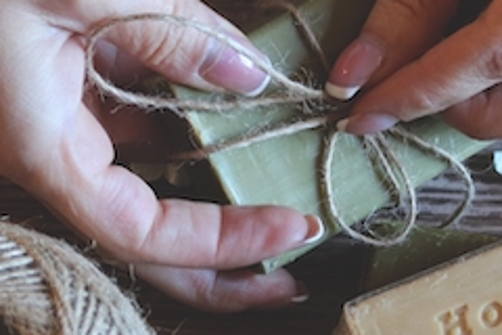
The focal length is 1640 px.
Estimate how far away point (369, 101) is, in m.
0.38
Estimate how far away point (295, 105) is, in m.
0.38
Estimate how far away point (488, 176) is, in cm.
42.2
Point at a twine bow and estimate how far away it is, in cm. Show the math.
Position in the image: (312, 114)
Endpoints: (90, 84), (467, 168)
Size in the image = sqrt((467 - 90)^2 + (168 - 84)^2) = 386 px
Real size: about 9.1 cm
Depth = focal length * real size / size in the image = 1640 * 9.1 / 386 = 38.7 cm
